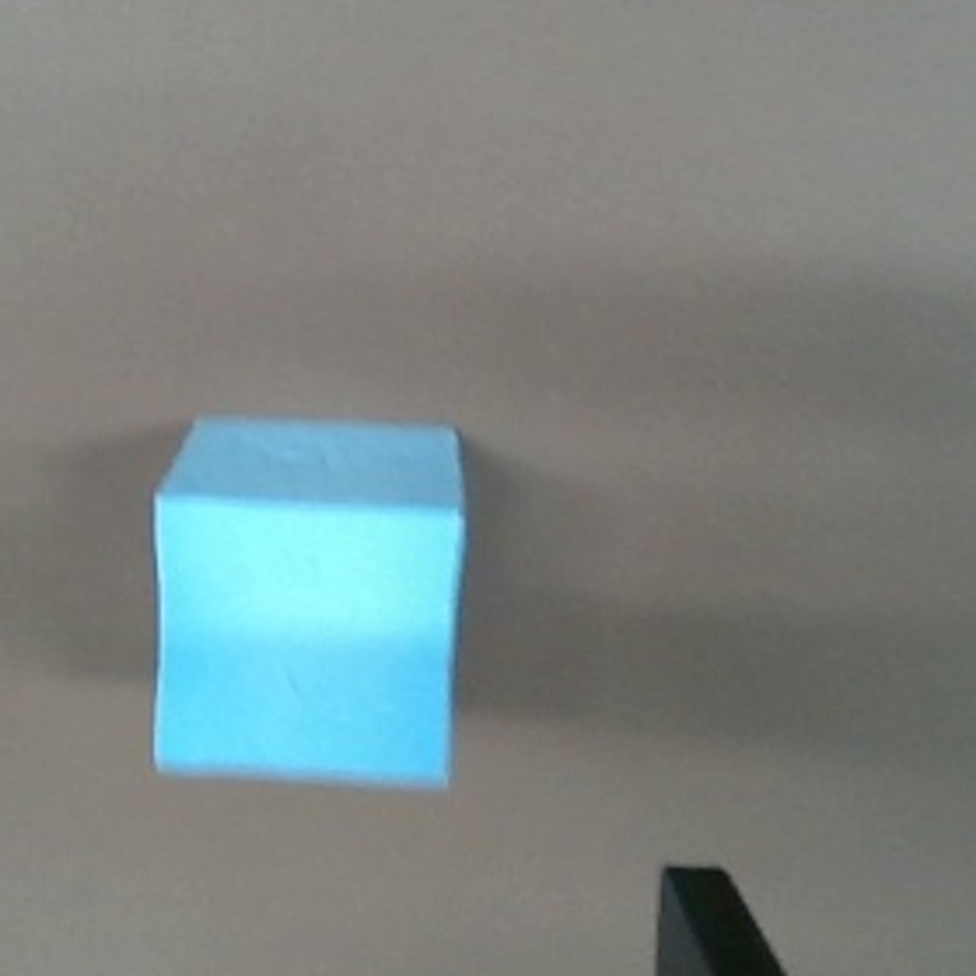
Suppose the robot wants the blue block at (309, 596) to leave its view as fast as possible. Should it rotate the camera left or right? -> Right
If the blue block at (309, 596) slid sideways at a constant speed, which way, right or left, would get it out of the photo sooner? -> Left
